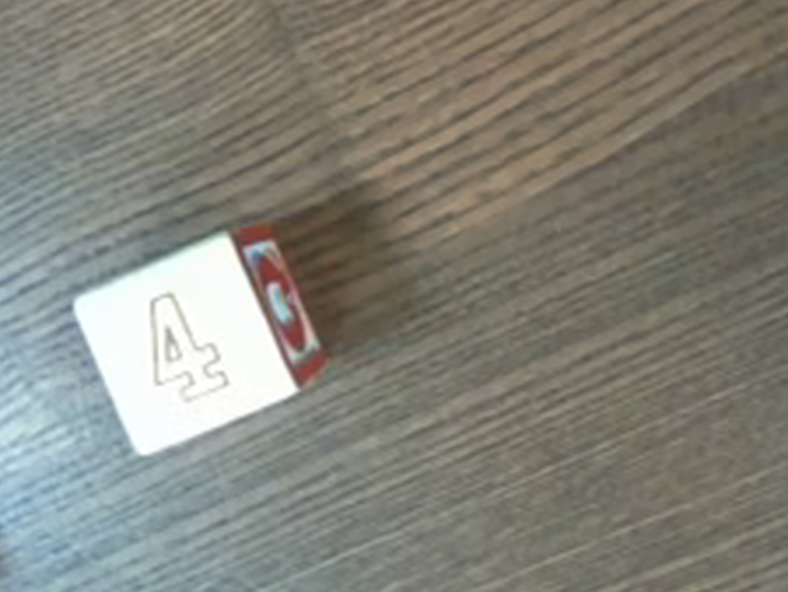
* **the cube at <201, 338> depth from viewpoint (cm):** 18.8
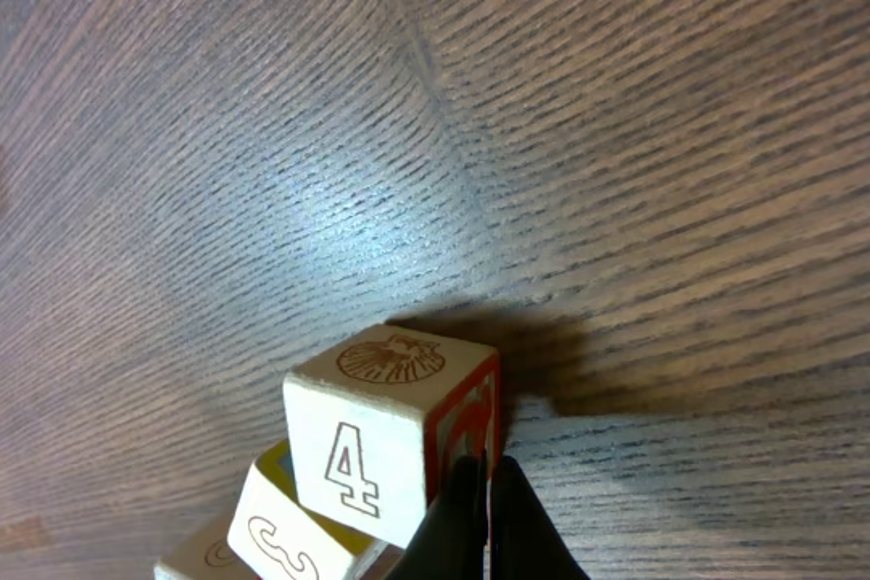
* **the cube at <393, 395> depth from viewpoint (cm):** 8.7
